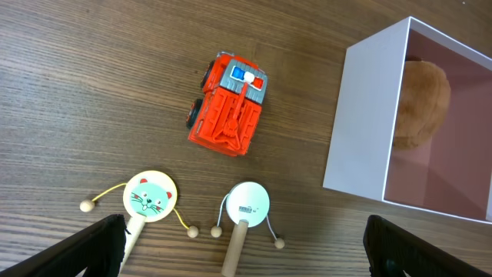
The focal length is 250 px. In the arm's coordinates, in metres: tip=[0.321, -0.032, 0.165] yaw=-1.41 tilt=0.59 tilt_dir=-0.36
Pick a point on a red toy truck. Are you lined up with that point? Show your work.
Red toy truck: pixel (223, 118)
Spot straight below the gripper: (191, 178)
Offset right in the image ≈ 0.017 m
Offset up in the image ≈ 0.056 m
Image right, in the arm's axes = (cos(yaw), sin(yaw)) = (cos(-1.41), sin(-1.41)) = (0.160, -0.987)
Image up, in the arm's axes = (-sin(yaw), cos(yaw)) = (0.987, 0.160)
Move = offset right · image right + offset up · image up = 0.017 · (0.160, -0.987) + 0.056 · (0.987, 0.160) = (0.058, -0.008) m
New position = tip + move = (0.321, -0.032) + (0.058, -0.008) = (0.379, -0.040) m
Distance to move = √(0.058² + (-0.008)²) = 0.059 m
Lined up (within 0.02 m)? 0.059 ≥ 0.02, so no
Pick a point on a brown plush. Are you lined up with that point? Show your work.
Brown plush: pixel (426, 88)
Spot straight below the gripper: (191, 178)
Offset right in the image ≈ 0.242 m
Offset up in the image ≈ 0.099 m
Image right, in the arm's axes = (cos(yaw), sin(yaw)) = (cos(-1.41), sin(-1.41)) = (0.160, -0.987)
Image up, in the arm's axes = (-sin(yaw), cos(yaw)) = (0.987, 0.160)
Move = offset right · image right + offset up · image up = 0.242 · (0.160, -0.987) + 0.099 · (0.987, 0.160) = (0.136, -0.223) m
New position = tip + move = (0.321, -0.032) + (0.136, -0.223) = (0.457, -0.255) m
Distance to move = √(0.136² + (-0.223)²) = 0.261 m
Lined up (within 0.02 m)? 0.261 ≥ 0.02, so no
